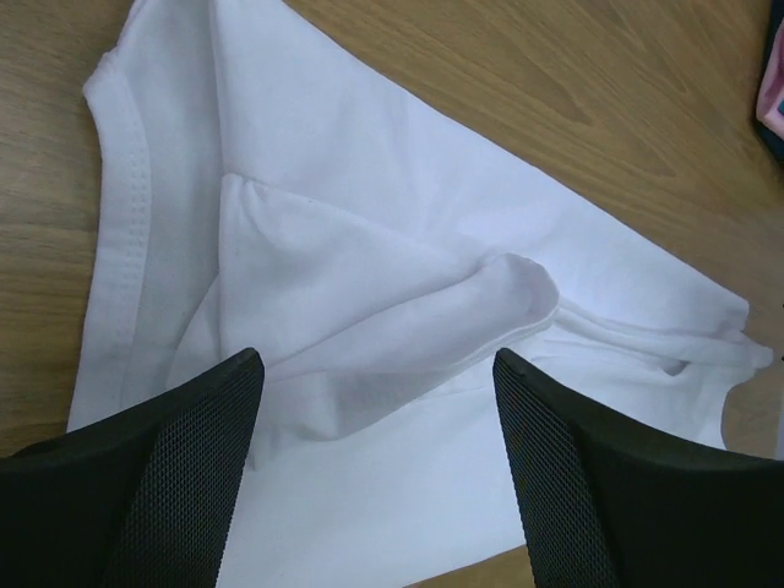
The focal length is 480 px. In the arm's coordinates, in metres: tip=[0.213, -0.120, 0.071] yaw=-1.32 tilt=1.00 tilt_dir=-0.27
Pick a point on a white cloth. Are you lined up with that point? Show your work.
White cloth: at (298, 213)
Where the gripper would land if lowered vertically: (291, 340)
Gap right in the picture ≈ 0.002 m
Gap up in the picture ≈ 0.050 m
Picture right, in the arm's axes = (cos(yaw), sin(yaw)) = (cos(-1.32), sin(-1.32)) = (0.248, -0.969)
Picture up, in the arm's axes = (-sin(yaw), cos(yaw)) = (0.969, 0.248)
Move = gap right × picture right + gap up × picture up = 0.002 × (0.248, -0.969) + 0.050 × (0.969, 0.248) = (0.049, 0.010) m
New position = tip + move = (0.213, -0.120) + (0.049, 0.010) = (0.262, -0.110) m
Length of the move = √(0.049² + 0.010²) = 0.050 m
Lined up (within 0.02 m)? 0.050 ≥ 0.02, so no
